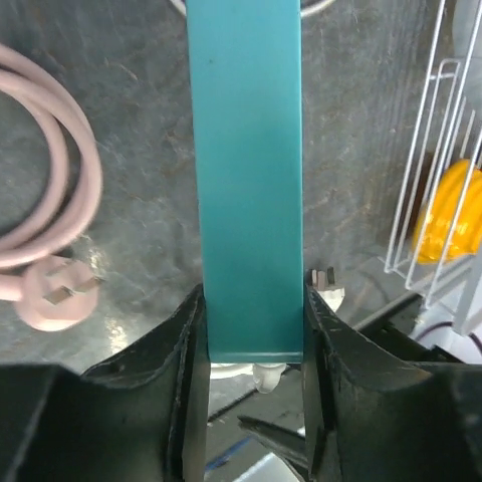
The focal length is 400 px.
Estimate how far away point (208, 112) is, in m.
0.110
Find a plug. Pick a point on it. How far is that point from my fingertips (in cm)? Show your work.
Where the fingertips would meet: at (258, 291), depth: about 14.9 cm
Plug: at (59, 286), depth: about 19.1 cm
Ahead = object depth - fingertip depth = 19.1 - 14.9 = 4.2 cm
Right of the fingertips: about -9.7 cm
Down from the fingertips: about 0.3 cm
Distance = sqrt(ahead^2 + right^2 + down^2) = sqrt(4.2^2 + (-9.7)^2 + 0.3^2) = 10.6 cm
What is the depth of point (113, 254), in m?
0.229
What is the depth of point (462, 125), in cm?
42.1
